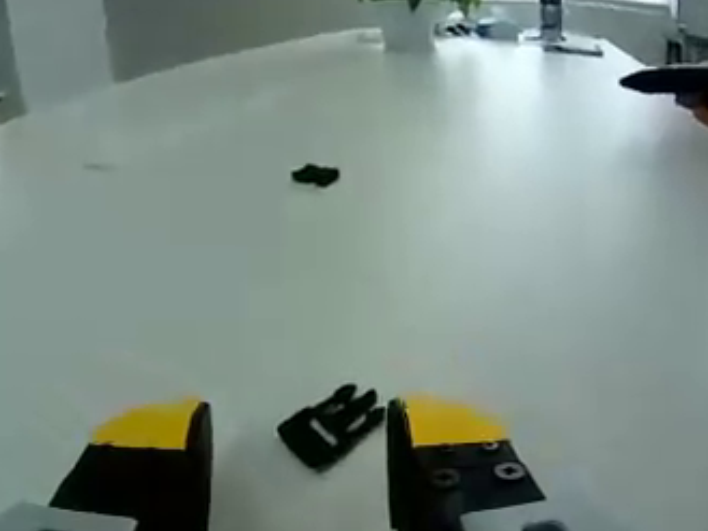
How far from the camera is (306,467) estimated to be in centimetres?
12.7

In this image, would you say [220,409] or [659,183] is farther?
[659,183]

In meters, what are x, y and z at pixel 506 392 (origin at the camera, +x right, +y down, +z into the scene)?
(0.052, 0.044, 0.146)

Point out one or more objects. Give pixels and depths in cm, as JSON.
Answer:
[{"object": "white table", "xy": [588, 297], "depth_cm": 18.5}]

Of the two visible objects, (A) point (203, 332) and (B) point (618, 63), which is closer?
(A) point (203, 332)

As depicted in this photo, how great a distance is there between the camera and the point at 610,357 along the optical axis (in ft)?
0.50

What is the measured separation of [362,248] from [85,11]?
2.90 metres

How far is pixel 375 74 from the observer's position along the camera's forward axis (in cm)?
69.3

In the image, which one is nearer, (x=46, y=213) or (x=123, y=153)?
(x=46, y=213)

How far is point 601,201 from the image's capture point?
0.860ft

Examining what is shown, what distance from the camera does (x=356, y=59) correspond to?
34.11 inches

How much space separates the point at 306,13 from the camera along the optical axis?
2391 mm

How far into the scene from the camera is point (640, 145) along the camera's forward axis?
0.35 meters

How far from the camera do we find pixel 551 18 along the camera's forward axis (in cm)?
114.0

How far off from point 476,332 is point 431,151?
0.21 m

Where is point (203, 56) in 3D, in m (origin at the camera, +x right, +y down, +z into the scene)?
(-1.013, -1.418, 2.766)

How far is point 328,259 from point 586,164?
0.742 feet

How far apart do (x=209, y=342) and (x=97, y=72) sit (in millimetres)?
2914
